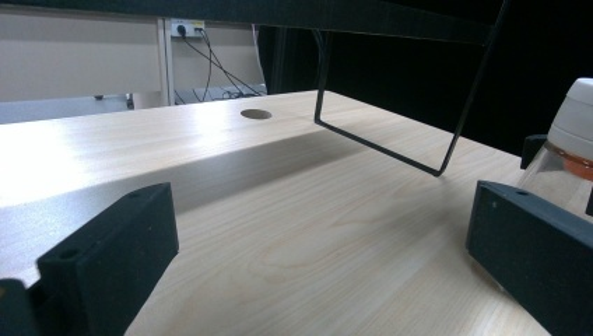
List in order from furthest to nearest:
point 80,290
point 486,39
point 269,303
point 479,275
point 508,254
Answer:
point 486,39, point 479,275, point 269,303, point 508,254, point 80,290

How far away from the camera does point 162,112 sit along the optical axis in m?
0.424

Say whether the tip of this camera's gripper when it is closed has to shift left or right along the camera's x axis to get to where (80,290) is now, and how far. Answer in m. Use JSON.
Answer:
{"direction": "left", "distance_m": 0.047}

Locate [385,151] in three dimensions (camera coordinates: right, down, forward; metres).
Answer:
(0.112, -0.021, 0.385)

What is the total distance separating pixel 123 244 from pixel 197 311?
11.0cm

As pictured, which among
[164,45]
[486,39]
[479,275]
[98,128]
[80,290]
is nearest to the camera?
[80,290]

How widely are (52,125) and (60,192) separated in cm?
16.0

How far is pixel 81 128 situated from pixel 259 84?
162.6cm

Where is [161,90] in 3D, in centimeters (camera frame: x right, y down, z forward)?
(-69.0, -40.0, 154.5)

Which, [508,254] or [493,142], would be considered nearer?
[508,254]

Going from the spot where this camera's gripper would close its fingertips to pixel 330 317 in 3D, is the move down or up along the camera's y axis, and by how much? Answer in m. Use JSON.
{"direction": "down", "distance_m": 0.073}

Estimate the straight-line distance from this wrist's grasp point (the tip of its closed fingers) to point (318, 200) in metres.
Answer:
0.155

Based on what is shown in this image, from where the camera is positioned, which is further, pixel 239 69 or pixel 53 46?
pixel 239 69

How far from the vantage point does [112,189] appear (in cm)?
25.0

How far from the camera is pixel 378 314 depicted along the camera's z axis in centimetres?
16.8

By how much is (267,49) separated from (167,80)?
53.0cm

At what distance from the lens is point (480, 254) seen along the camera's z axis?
0.093 metres

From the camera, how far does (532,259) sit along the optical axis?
0.074m

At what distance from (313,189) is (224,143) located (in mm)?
133

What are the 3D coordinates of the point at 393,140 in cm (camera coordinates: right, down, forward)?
(13.9, -4.0, 43.6)

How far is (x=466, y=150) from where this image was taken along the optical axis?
0.432 meters

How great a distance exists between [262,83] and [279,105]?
1.450 metres

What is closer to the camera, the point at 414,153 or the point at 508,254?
the point at 508,254

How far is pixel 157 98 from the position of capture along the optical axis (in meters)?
1.579

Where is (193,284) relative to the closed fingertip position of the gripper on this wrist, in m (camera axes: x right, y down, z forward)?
(-0.068, 0.059, 0.058)

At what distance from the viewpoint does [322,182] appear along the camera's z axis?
297mm

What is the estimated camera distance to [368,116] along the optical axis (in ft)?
1.747
